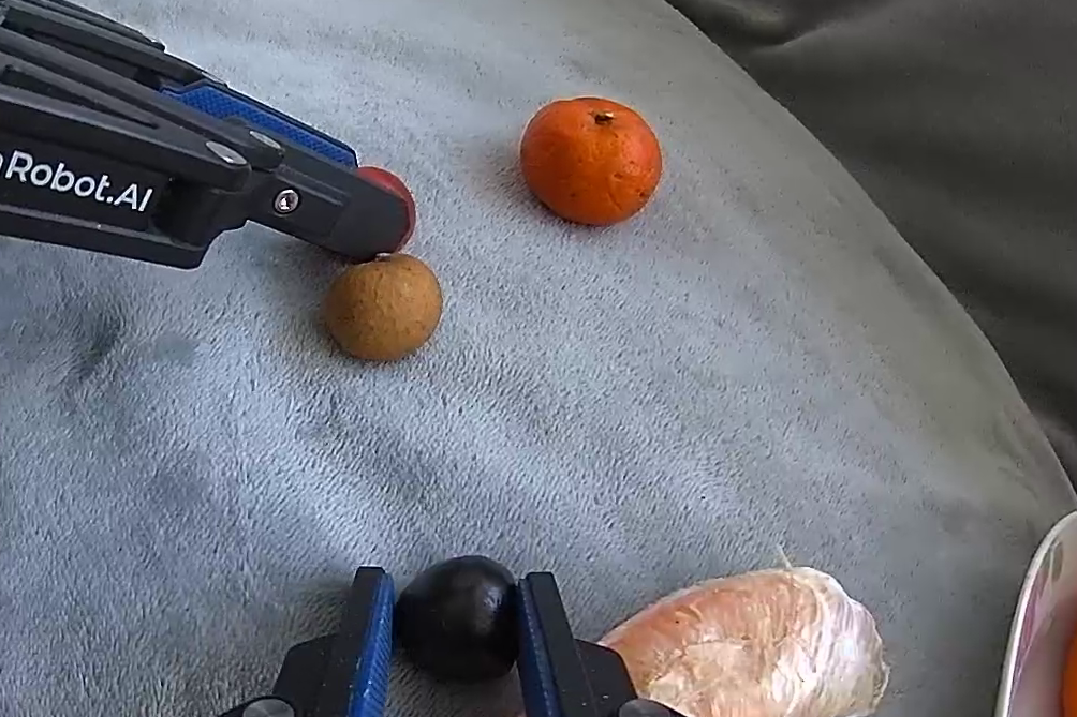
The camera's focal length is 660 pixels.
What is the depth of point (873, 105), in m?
0.23
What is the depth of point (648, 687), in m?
0.10
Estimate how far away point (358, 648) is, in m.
0.09
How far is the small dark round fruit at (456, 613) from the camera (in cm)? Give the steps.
Actual size: about 2.4 cm
Opposite edges: (456, 557), (456, 683)
Apparent size = 683 - 557 = 126 px
Distance from the camera = focal length * actual size / apparent size = 660 * 2.4 / 126 = 12.6 cm
